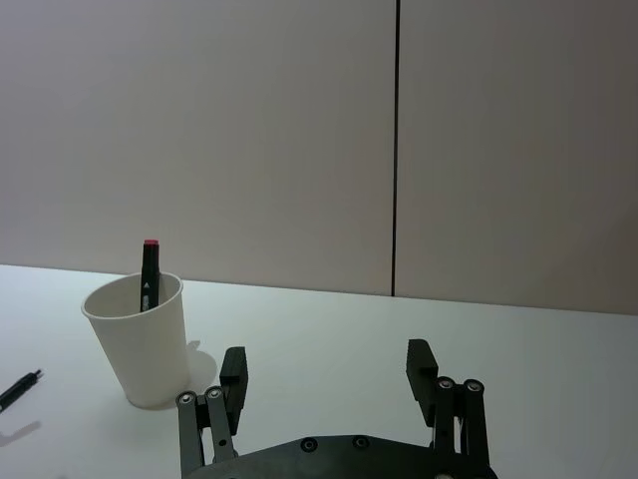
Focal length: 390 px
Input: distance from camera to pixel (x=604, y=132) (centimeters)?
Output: 40.4 cm.
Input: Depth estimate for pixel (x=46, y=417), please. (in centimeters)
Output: 38.5 cm.
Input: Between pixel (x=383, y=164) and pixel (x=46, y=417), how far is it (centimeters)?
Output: 45.3 cm.
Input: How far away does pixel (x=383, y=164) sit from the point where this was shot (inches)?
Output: 19.1 in.
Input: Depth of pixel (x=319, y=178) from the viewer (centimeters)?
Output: 51.3 cm.
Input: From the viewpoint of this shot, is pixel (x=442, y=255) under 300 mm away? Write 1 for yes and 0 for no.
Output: 0
